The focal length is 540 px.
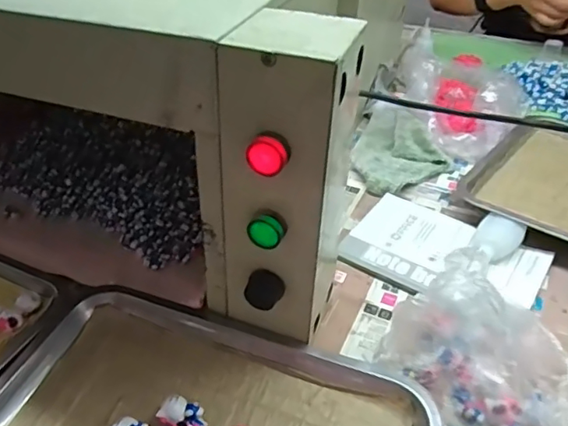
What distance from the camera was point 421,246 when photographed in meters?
0.606

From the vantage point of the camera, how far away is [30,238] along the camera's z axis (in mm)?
606

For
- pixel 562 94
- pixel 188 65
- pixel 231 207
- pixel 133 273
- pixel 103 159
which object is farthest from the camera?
pixel 562 94

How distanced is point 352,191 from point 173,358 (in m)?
0.330

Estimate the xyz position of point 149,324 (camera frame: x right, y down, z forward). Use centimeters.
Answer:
(-12.9, 10.7, 50.3)

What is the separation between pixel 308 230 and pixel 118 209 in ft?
0.936

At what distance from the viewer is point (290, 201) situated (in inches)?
15.66

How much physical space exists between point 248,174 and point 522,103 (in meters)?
0.639

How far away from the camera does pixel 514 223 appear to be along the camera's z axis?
616 mm

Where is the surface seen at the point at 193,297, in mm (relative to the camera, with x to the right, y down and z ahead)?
(-89, 82, 517)

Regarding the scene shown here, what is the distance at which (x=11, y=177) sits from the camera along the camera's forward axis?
0.659 m

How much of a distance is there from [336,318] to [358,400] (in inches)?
3.69

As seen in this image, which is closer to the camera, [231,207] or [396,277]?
[231,207]

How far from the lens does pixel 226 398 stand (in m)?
0.447

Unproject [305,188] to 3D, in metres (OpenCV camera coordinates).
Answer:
(0.014, -0.017, 0.387)

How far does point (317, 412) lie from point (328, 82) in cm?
26.6

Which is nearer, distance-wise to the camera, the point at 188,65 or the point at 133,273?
the point at 188,65

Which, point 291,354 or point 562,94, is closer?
point 291,354

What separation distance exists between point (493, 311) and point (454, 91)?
1.822ft

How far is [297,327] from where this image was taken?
18.13 inches

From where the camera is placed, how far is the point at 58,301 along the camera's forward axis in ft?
1.660

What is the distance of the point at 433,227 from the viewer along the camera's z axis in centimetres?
63.5

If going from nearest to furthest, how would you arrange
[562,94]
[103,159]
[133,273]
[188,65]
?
[188,65]
[133,273]
[103,159]
[562,94]
